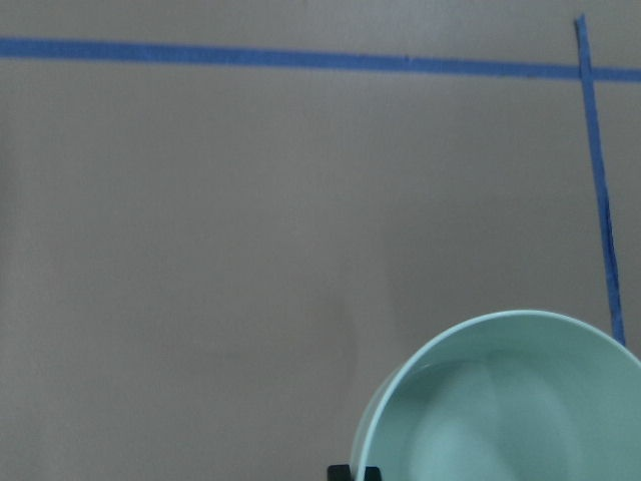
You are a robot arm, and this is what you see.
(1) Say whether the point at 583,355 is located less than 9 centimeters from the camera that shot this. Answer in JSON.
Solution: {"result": false}
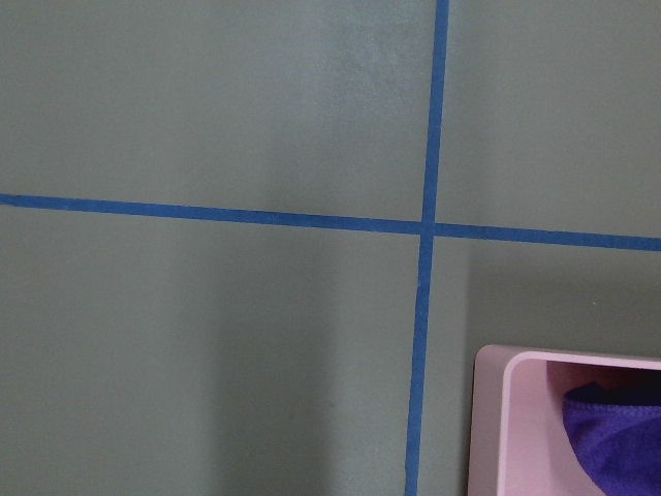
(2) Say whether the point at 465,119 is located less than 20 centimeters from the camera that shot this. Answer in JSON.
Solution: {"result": false}
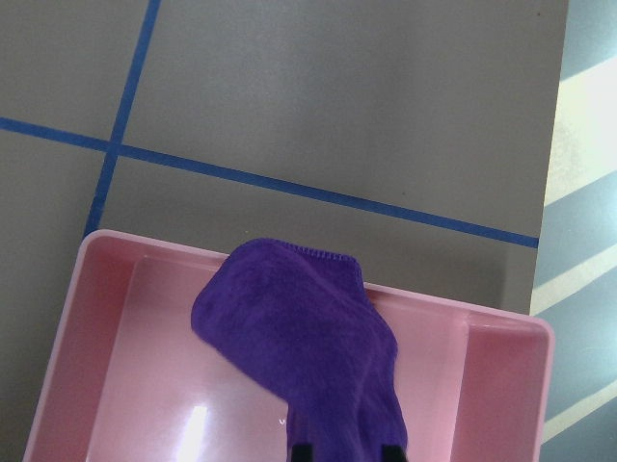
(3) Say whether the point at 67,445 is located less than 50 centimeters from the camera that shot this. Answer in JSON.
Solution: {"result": true}
